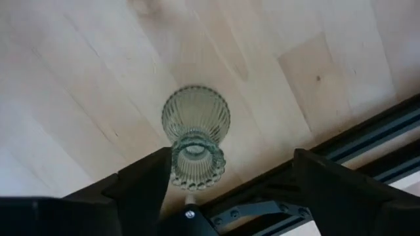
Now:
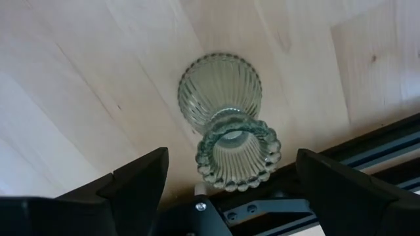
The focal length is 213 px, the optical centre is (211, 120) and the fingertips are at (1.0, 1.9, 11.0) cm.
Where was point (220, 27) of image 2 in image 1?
[190, 66]
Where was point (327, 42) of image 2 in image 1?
[277, 69]
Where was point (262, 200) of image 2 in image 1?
[242, 205]
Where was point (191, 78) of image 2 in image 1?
[170, 107]
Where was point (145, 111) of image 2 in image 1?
[137, 136]
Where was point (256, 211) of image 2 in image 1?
[238, 215]
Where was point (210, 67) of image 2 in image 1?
[184, 97]
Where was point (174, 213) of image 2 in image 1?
[168, 222]
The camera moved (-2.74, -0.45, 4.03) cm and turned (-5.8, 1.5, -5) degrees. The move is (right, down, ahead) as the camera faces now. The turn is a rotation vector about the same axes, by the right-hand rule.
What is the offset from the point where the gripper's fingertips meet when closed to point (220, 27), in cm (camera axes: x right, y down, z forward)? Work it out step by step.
In image 1: (190, 66)
Lens distortion: small
Without the rotation = (190, 66) rotated by (5.8, -1.5, 5) degrees = (190, 40)
Parallax in x = 190 - 220 = -30 px
Pixels from centre = 190 - 211 = -21 px
Depth = (focal length * move right - pixels from centre * move ahead) / parallax = (213 * (-2.74) - (-21) * 4.03) / (-30) = (-583.62 - (-84.63)) / (-30) = -498.99 / (-30) = 16.6 cm
Right of the camera = (x - centre x) * depth / focal length = (220 - 211) * 16.6 / 213 = 0.7 cm
Down from the camera = (y - centre y) * depth / focal length = (27 - 120) * 16.6 / 213 = -7.2 cm
From the fingertips = (right, down, depth) - fingertips = (0.7, -7.2, 16.6) - (1.0, 1.9, 11.0) = (-0.3, -9.1, 5.6) cm
Between the fingers? no
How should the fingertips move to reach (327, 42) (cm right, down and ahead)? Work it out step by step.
In image 1: (277, 69)
Lens distortion: small
Without the rotation = (277, 69) rotated by (5.8, -1.5, 5) degrees = (278, 52)
Parallax in x = 278 - 327 = -49 px
Pixels from centre = 278 - 211 = 67 px
Depth = (focal length * move right - pixels from centre * move ahead) / parallax = (213 * (-2.74) - 67 * 4.03) / (-49) = (-583.62 - 270.01) / (-49) = -853.63 / (-49) = 17.4 cm
Right of the camera = (x - centre x) * depth / focal length = (327 - 211) * 17.4 / 213 = 9.5 cm
Down from the camera = (y - centre y) * depth / focal length = (42 - 120) * 17.4 / 213 = -6.4 cm
From the fingertips = (right, down, depth) - fingertips = (9.5, -6.4, 17.4) - (1.0, 1.9, 11.0) = (8.5, -8.3, 6.4) cm
Between the fingers? no
